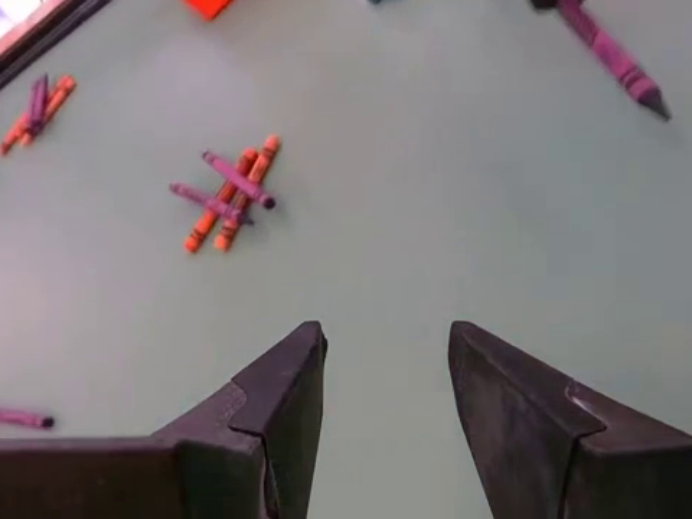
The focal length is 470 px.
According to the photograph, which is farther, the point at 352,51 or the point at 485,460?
the point at 352,51

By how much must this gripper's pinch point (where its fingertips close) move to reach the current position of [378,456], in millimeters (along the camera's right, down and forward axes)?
(6, 73, 111)

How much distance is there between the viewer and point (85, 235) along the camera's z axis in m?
0.395

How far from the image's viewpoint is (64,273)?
38.6 centimetres

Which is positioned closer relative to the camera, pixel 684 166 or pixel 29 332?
pixel 684 166

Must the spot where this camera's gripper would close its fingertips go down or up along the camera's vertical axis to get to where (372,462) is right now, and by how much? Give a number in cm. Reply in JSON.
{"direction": "down", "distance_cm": 7.6}

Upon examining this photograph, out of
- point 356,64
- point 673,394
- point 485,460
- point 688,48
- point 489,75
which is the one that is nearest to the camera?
point 485,460

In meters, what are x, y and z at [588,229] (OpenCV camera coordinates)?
(0.114, -0.014, 0.220)

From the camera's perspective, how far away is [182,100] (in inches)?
16.21

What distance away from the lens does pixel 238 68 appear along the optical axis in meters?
0.391

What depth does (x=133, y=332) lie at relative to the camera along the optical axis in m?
0.324

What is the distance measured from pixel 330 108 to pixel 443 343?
0.604 feet

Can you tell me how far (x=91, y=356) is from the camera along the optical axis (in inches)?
13.07

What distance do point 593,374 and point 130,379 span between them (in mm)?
273

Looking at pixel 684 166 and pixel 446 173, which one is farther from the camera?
pixel 446 173

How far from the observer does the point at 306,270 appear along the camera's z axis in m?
0.282

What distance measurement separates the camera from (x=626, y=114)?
9.22 inches

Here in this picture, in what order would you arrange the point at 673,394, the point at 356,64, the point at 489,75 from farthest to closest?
the point at 356,64, the point at 489,75, the point at 673,394

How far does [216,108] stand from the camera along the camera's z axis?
382 mm

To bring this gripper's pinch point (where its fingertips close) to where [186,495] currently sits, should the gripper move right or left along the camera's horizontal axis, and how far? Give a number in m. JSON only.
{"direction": "left", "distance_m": 0.022}

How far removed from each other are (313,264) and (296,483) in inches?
8.18

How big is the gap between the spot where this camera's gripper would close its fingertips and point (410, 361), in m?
0.129

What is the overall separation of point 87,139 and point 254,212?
10.13 inches

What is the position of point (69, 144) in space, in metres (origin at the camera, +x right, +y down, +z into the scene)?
(-0.281, -0.117, 0.470)

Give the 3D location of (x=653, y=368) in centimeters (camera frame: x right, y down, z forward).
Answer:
(12.4, 4.4, 18.6)

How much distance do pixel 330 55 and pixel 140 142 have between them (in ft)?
0.629

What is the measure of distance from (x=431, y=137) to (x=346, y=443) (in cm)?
17.9
